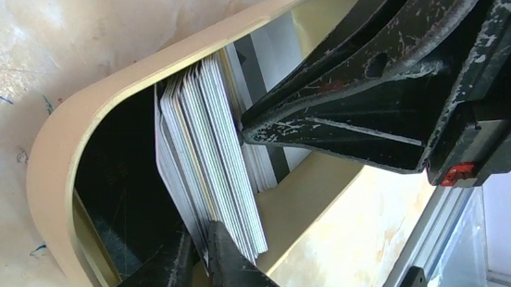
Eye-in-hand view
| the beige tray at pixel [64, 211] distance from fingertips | 5.5 cm |
